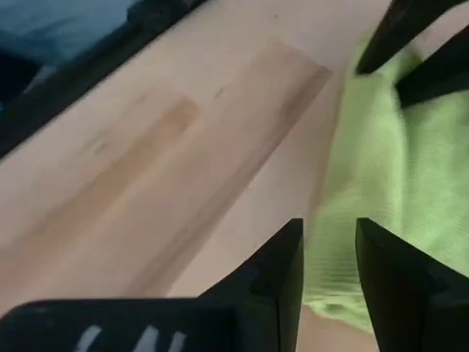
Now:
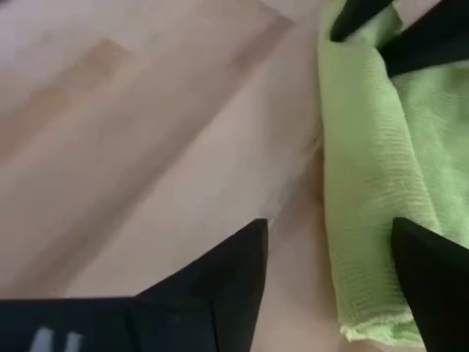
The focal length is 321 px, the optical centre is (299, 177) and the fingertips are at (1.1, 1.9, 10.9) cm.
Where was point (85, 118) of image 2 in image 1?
[169, 163]
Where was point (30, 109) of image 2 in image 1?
[131, 158]
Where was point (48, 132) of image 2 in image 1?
[143, 175]
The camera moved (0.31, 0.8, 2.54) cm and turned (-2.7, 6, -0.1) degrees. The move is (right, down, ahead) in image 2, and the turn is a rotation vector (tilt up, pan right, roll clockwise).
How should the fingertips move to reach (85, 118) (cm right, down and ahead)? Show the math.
In image 1: (169, 163)
Lens distortion: too large to triangulate
Estimated depth ≈ 11.8 cm
Right of the camera = (x - centre x) × depth / focal length = (85 - 299) × 11.8 / 321 = -7.9 cm
Down from the camera = (y - centre y) × depth / focal length = (118 - 177) × 11.8 / 321 = -2.2 cm
From the fingertips = (right, down, depth) - fingertips = (-7.9, -2.2, 11.8) - (1.1, 1.9, 10.9) = (-9.0, -4.1, 0.9) cm
If I closed now, would that point be between the fingertips? no
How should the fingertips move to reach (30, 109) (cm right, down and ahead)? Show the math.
In image 1: (131, 158)
Lens distortion: small
Corrected for the turn = (131, 158) rotated by (2.7, -6, 0.1) degrees = (85, 141)
Shift in x = 85 - 30 = 55 px
Pixels from centre = 85 - 299 = -214 px
Depth = (focal length × move right - pixels from centre × move ahead) / shift = (321 × 0.31 - (-214) × 2.54) / 55 = (99.51 - (-543.56)) / 55 = 643.07 / 55 = 11.7 cm
Right of the camera = (x - centre x) × depth / focal length = (30 - 299) × 11.7 / 321 = -9.8 cm
Down from the camera = (y - centre y) × depth / focal length = (109 - 177) × 11.7 / 321 = -2.5 cm
From the fingertips = (right, down, depth) - fingertips = (-9.8, -2.5, 11.7) - (1.1, 1.9, 10.9) = (-10.9, -4.4, 0.8) cm
If I closed now, would that point be between the fingertips? no
